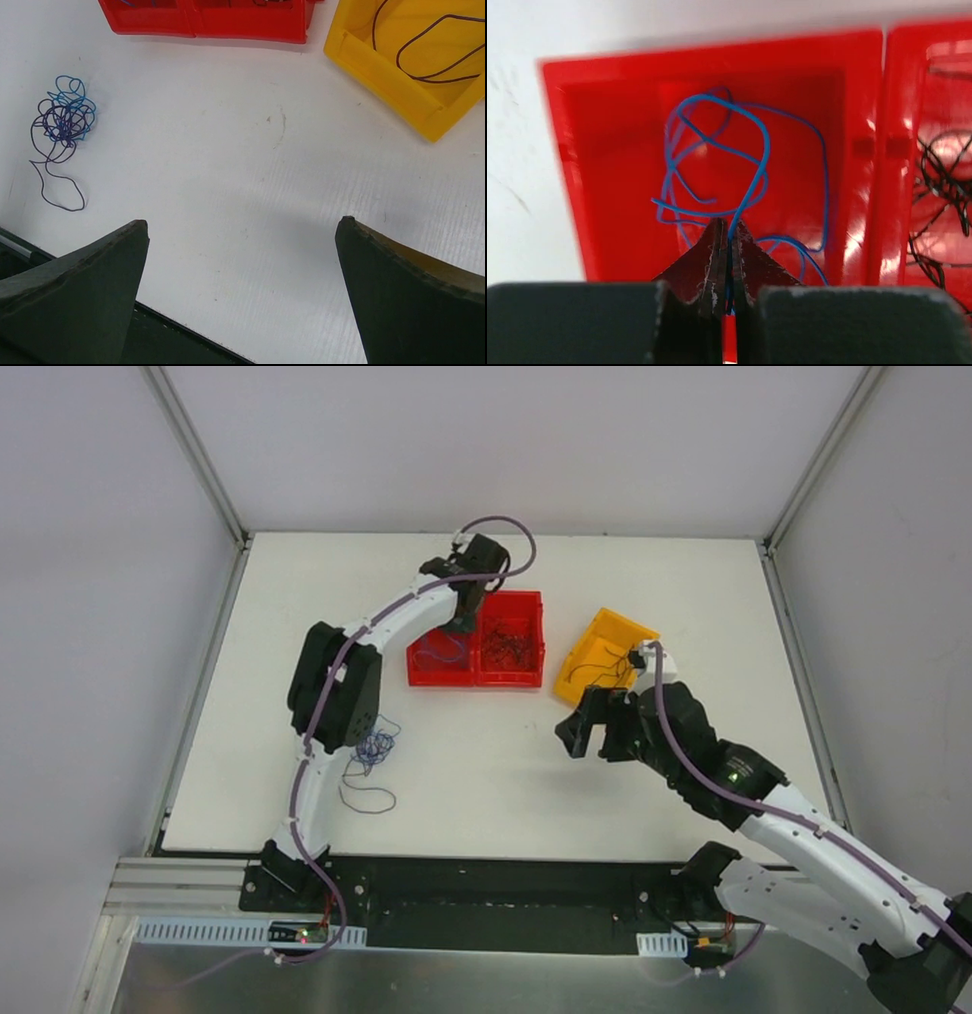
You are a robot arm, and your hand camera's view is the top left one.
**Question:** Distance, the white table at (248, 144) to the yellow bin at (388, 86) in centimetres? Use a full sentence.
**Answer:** From the white table at (248, 144) to the yellow bin at (388, 86) it is 14.0 cm.

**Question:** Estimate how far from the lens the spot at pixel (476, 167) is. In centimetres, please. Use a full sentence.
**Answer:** From the viewpoint of this photo, the spot at pixel (476, 167) is 25.2 cm away.

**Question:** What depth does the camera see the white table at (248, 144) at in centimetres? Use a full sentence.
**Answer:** The depth of the white table at (248, 144) is 33.4 cm.

